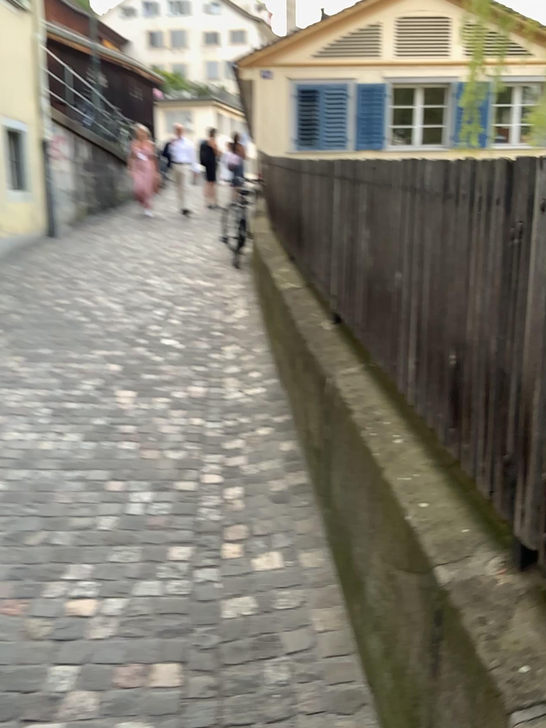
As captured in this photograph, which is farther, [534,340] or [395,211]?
[395,211]

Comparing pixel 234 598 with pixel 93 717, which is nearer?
pixel 93 717

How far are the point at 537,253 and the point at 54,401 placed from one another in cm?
328

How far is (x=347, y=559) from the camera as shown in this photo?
200 cm

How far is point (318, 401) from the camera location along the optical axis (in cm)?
248

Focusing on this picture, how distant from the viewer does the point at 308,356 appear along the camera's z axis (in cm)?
282

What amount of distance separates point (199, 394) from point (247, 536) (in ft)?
5.06

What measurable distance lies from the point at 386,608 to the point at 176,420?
224 centimetres

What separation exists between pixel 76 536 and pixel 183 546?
0.40 m

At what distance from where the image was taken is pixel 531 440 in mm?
1015

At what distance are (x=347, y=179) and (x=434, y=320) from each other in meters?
1.04

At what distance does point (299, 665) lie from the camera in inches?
75.2

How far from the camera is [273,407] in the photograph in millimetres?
3741

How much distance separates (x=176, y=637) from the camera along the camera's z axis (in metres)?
2.06

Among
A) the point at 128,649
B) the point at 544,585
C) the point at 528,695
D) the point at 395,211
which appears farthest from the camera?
the point at 128,649

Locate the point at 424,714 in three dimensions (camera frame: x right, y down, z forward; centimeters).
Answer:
(28, 65, 128)

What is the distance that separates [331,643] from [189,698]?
1.37 ft

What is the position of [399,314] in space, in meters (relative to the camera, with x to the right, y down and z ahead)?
(0.32, -0.12, 1.74)

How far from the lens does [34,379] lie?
13.6ft

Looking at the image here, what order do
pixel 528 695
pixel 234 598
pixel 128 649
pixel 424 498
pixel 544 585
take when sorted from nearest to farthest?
pixel 528 695 < pixel 544 585 < pixel 424 498 < pixel 128 649 < pixel 234 598

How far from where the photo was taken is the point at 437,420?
1.44 meters

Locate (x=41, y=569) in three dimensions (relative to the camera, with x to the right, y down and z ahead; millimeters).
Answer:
(-785, 695, 2370)
